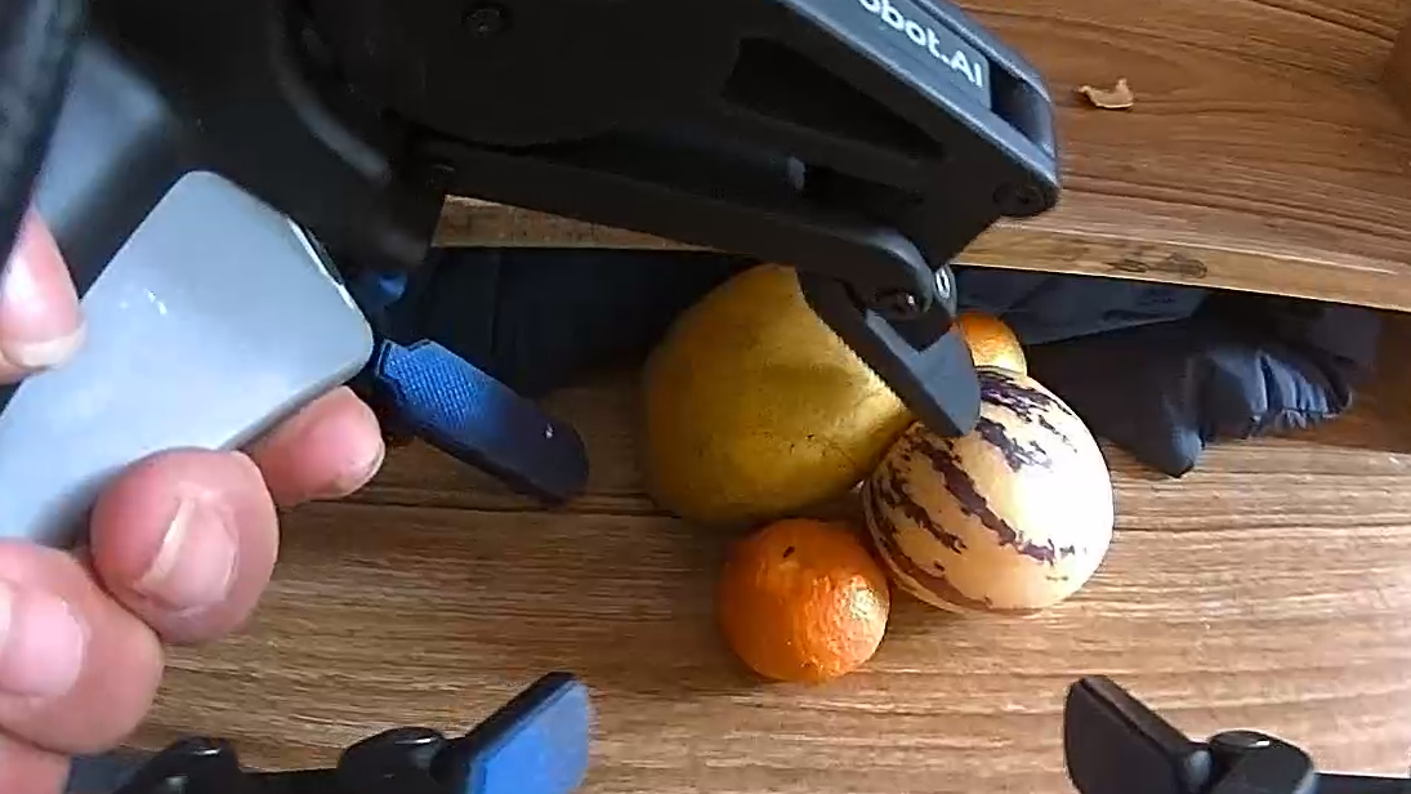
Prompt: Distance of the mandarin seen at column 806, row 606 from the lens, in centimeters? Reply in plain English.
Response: The camera is separated from the mandarin seen at column 806, row 606 by 18.3 centimeters.

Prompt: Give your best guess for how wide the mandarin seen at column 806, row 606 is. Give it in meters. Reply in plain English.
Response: The breadth of the mandarin seen at column 806, row 606 is about 0.035 meters.

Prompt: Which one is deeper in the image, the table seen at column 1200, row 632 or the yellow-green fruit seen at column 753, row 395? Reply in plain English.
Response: Given the yellow-green fruit seen at column 753, row 395 and the table seen at column 1200, row 632, the farther one from the lens is the table.

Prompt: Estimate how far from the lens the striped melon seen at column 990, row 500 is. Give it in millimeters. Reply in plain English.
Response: The camera is separated from the striped melon seen at column 990, row 500 by 178 millimeters.

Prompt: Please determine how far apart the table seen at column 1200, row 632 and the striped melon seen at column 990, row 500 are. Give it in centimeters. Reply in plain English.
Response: The straight-line distance between the table seen at column 1200, row 632 and the striped melon seen at column 990, row 500 is 7.5 centimeters.

